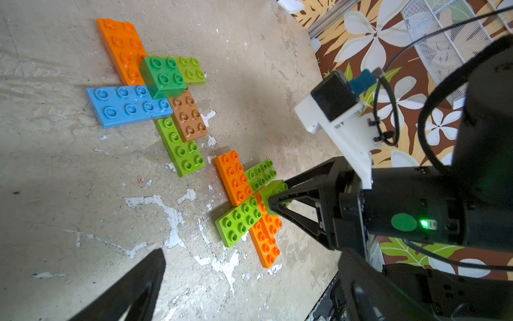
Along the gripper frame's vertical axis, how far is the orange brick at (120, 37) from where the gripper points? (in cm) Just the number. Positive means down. -10.7
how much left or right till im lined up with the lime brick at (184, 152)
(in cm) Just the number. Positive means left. 7.8
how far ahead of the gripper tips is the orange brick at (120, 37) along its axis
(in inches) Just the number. 5.7
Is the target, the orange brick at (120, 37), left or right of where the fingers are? left
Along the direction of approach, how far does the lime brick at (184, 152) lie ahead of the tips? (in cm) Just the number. 11.9
